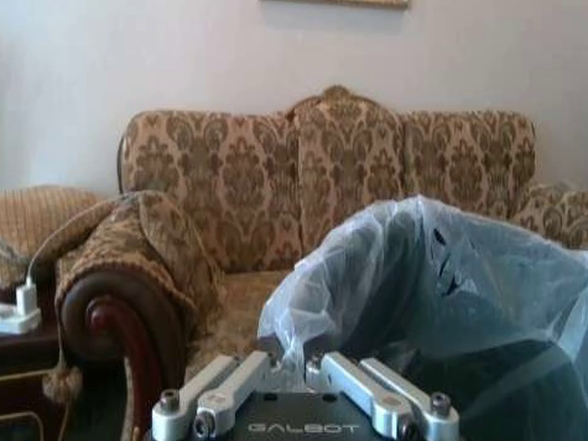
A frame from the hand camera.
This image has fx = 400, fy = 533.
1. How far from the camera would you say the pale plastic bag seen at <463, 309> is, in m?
0.26 meters
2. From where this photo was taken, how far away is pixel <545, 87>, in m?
2.55 meters
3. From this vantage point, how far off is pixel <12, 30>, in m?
1.67 meters
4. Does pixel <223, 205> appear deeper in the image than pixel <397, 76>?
no
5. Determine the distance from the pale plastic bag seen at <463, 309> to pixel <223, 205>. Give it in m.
1.51 meters
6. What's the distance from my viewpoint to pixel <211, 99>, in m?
1.97 meters
